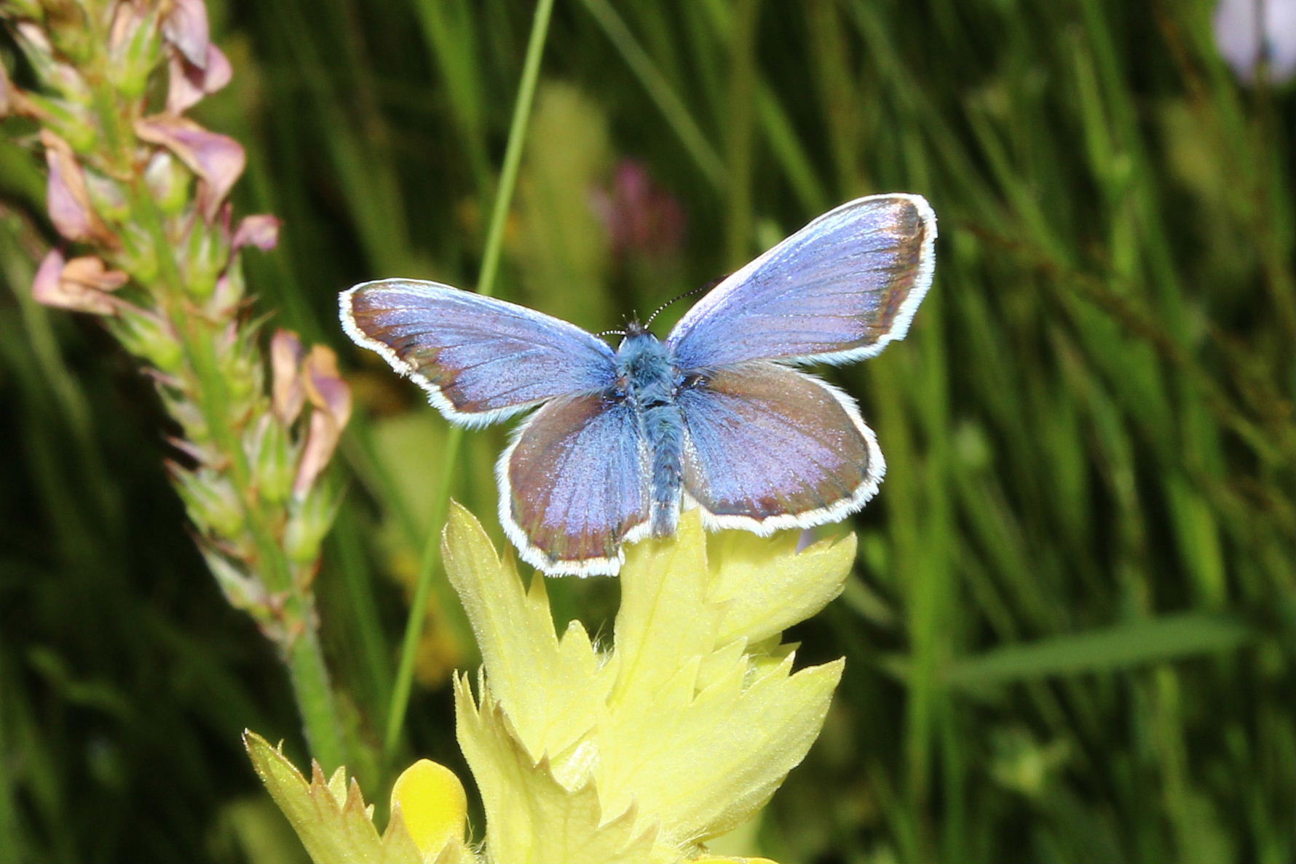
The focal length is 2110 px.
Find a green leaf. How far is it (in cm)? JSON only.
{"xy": [1104, 649], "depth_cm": 13.3}
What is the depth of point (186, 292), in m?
0.095
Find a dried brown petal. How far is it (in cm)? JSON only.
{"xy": [322, 416], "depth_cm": 10.2}
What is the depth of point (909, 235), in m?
0.100
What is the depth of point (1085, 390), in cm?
15.4
